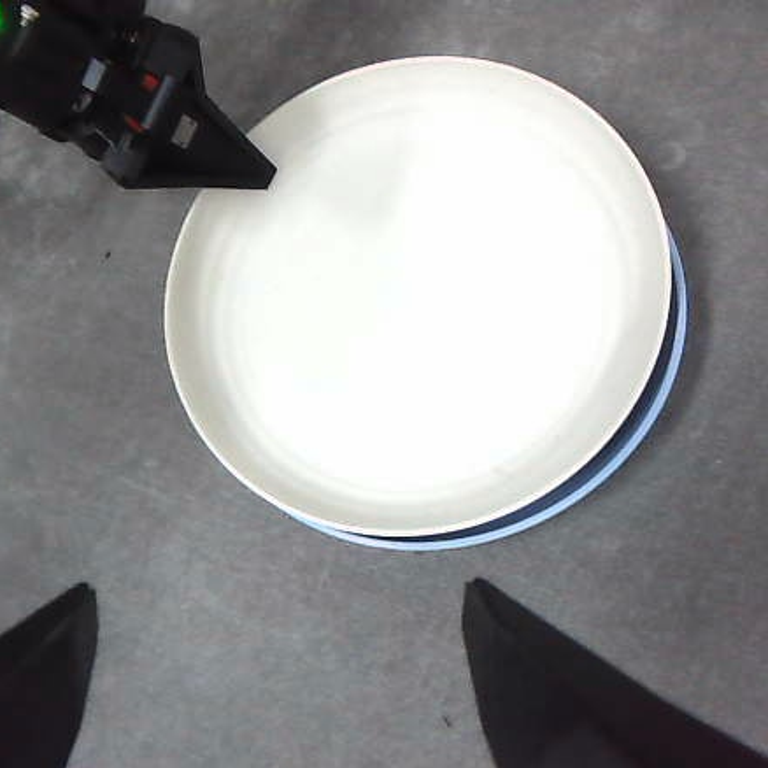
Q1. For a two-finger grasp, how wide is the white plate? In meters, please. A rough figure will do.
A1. 0.21

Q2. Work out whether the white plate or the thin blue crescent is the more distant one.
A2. white plate

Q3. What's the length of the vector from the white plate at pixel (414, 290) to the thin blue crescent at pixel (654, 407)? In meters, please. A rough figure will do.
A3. 0.11

